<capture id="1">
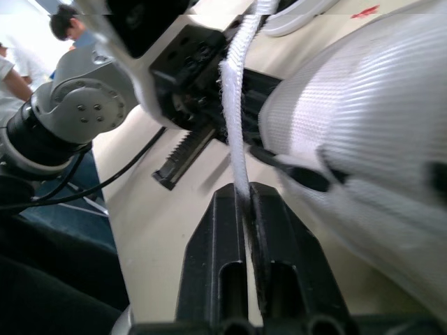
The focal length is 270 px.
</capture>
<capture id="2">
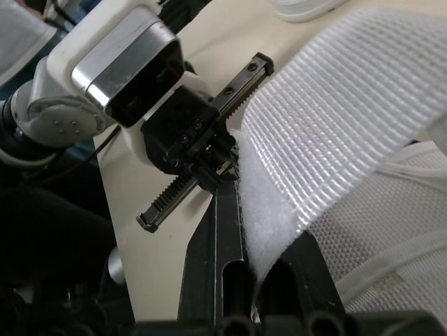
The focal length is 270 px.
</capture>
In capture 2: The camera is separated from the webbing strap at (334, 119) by 0.058 meters.
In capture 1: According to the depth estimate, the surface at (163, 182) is 0.150 meters from the camera.
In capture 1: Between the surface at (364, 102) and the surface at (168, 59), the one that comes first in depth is the surface at (364, 102).
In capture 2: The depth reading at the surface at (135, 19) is 0.093 meters.
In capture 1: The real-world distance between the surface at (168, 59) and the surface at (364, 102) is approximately 0.102 meters.
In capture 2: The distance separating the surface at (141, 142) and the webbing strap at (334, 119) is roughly 0.129 meters.
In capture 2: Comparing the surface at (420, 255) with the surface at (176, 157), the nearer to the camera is the surface at (420, 255).
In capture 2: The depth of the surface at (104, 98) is 0.092 meters.
